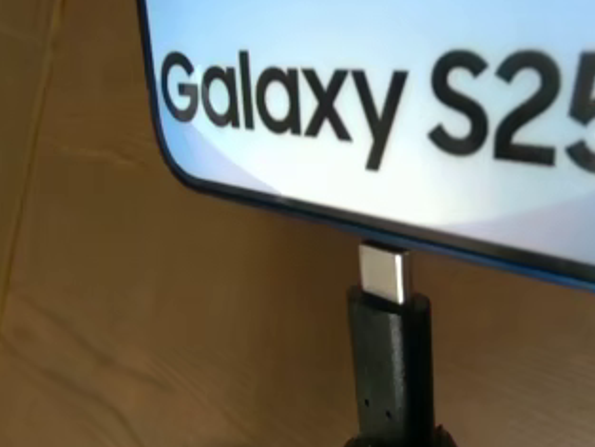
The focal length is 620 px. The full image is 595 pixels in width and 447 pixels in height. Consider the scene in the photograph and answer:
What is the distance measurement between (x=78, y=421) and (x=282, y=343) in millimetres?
325

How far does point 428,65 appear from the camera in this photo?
0.054 m

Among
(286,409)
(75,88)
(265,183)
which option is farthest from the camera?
(75,88)

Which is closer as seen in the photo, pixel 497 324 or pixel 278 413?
pixel 497 324

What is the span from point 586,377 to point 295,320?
0.695 ft

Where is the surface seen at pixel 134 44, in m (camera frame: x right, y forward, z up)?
(-0.165, 0.676, 0.184)

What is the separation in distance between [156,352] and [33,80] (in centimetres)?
45.8

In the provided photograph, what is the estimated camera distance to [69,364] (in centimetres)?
69.2

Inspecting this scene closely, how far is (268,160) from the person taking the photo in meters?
0.071

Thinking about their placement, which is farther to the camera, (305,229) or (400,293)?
(305,229)

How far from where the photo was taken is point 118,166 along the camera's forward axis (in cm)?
66.6

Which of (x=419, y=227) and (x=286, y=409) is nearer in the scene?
(x=419, y=227)

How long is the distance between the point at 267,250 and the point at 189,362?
131 mm

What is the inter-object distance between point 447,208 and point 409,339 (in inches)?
1.24

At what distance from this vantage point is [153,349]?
1.872 feet

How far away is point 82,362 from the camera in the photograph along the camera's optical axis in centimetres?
67.0

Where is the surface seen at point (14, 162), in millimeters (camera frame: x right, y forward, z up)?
(-358, 850, 76)

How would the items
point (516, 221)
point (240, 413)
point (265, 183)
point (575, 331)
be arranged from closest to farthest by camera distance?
point (516, 221) → point (265, 183) → point (575, 331) → point (240, 413)

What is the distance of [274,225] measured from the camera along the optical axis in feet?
1.538

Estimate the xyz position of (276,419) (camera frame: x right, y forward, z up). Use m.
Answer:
(-0.014, 0.437, -0.139)

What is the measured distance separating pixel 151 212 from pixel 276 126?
1.811 ft

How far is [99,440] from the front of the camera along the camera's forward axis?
0.621 metres

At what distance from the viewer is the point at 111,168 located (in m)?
0.680
